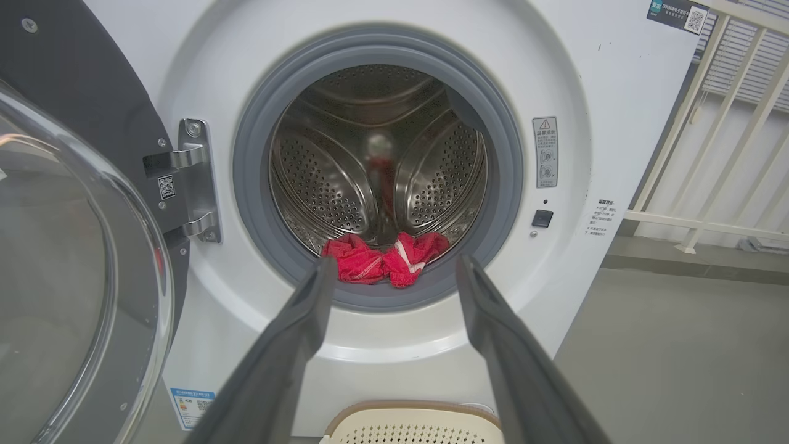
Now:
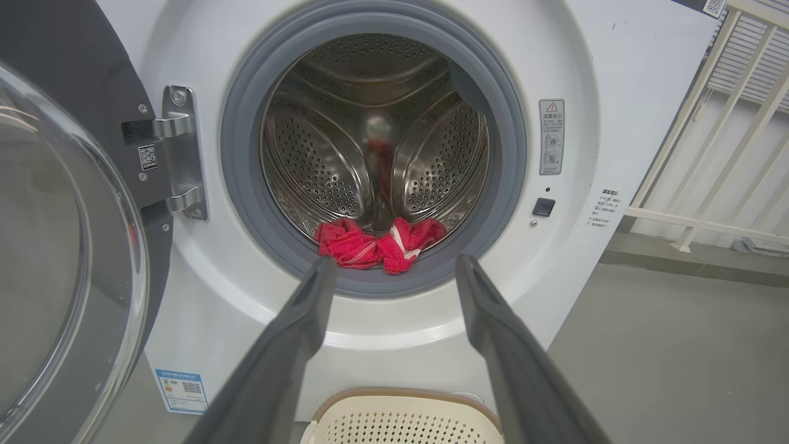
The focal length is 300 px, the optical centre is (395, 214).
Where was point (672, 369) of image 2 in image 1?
[683, 373]
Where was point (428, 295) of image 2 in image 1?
[434, 308]
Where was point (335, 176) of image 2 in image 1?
[339, 193]
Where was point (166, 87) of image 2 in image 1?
[182, 121]
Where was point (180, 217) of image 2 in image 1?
[195, 241]
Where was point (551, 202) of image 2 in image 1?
[549, 213]
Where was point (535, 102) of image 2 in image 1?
[528, 121]
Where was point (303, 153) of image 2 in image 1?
[308, 172]
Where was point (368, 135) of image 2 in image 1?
[370, 153]
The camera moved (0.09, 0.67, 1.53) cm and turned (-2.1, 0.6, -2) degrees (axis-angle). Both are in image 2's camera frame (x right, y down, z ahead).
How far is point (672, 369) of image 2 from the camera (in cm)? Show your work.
Same point in image 1: (683, 373)
Lens distortion: too large to triangulate
Depth ≈ 73.9 cm
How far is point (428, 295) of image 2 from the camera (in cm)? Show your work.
Same point in image 1: (434, 308)
Lens distortion: small
Without the rotation = (434, 308) rotated by (2.1, -0.6, 2) degrees = (427, 297)
Shift in y = 297 − 295 = 2 px, too small to triangulate
Depth ≈ 39.9 cm
